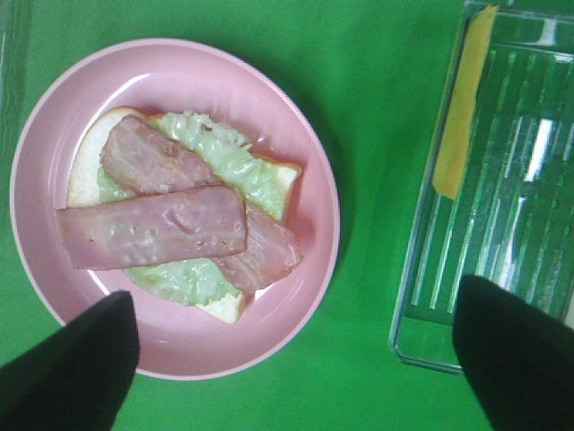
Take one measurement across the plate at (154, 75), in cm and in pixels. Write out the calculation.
True span ≈ 20.7 cm
Edges: (30, 116), (321, 298)
Span in the image = sqrt((321 - 30)^2 + (298 - 116)^2) = 343 px
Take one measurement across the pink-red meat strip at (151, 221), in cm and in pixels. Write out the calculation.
True span ≈ 4.2 cm
Edges: (149, 196), (156, 263)
Span in the image = sqrt((156 - 149)^2 + (263 - 196)^2) = 67 px
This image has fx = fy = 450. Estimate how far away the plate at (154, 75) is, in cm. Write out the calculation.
Depth = focal length * true span / span in the image = 450 * 20.7 / 343 = 27.2 cm
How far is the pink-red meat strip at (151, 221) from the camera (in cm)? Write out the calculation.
Depth = focal length * true span / span in the image = 450 * 4.2 / 67 = 28.2 cm
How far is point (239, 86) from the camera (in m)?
0.275
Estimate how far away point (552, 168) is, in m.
0.268
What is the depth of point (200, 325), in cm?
30.5
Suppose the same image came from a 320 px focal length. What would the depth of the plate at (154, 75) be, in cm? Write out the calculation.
Depth = focal length * true span / span in the image = 320 * 20.7 / 343 = 19.3 cm
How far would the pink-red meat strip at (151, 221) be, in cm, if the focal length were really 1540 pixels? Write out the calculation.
Depth = focal length * true span / span in the image = 1540 * 4.2 / 67 = 96.5 cm
